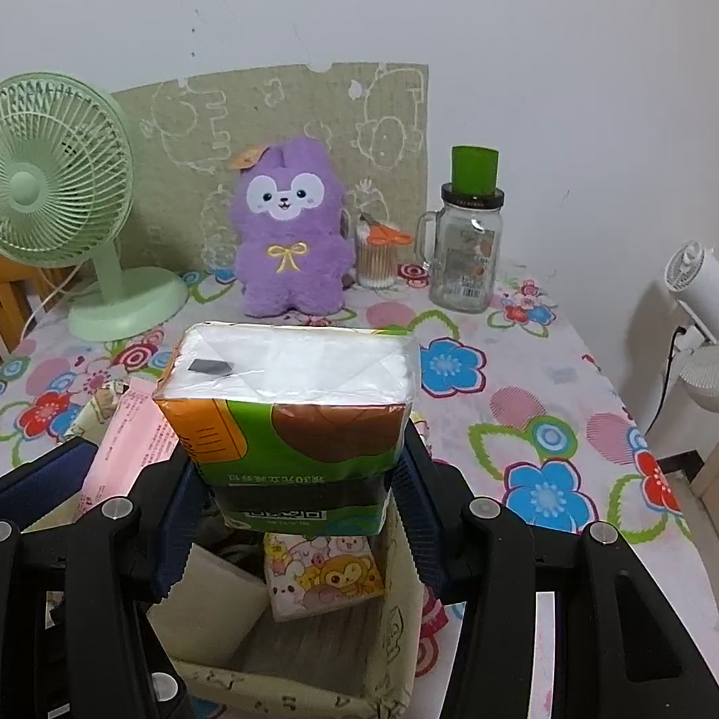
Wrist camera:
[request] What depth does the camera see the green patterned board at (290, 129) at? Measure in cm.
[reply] 50.4
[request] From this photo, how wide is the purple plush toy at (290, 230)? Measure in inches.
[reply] 4.8
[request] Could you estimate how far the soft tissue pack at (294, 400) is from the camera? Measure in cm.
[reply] 7.8
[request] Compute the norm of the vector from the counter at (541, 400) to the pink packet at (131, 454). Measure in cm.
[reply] 34.2
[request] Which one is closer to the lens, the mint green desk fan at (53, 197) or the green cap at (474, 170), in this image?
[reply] mint green desk fan
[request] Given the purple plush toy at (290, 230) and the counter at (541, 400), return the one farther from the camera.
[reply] purple plush toy
